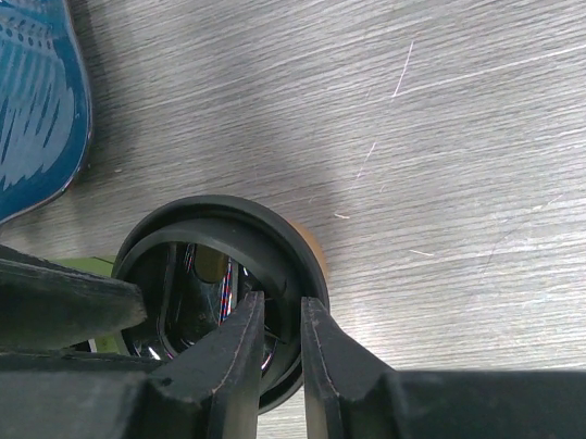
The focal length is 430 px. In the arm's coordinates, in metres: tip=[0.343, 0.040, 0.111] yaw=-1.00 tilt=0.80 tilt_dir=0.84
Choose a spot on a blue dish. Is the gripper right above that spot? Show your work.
Blue dish: pixel (15, 93)
Spot straight below the gripper: (280, 308)
Gap right in the picture ≈ -0.195 m
Gap up in the picture ≈ 0.106 m
Picture right, in the arm's axes = (cos(yaw), sin(yaw)) = (cos(-1.00), sin(-1.00)) = (0.540, -0.841)
Picture up, in the arm's axes = (-sin(yaw), cos(yaw)) = (0.841, 0.540)
Move = gap right * picture right + gap up * picture up = -0.195 * (0.540, -0.841) + 0.106 * (0.841, 0.540) = (-0.016, 0.221) m
Goal = tip + move = (0.343, 0.040) + (-0.016, 0.221) = (0.327, 0.261) m
Length of the move = sqrt((-0.016)^2 + 0.221^2) = 0.222 m
Lined up (within 0.02 m)? 0.222 >= 0.02, so no
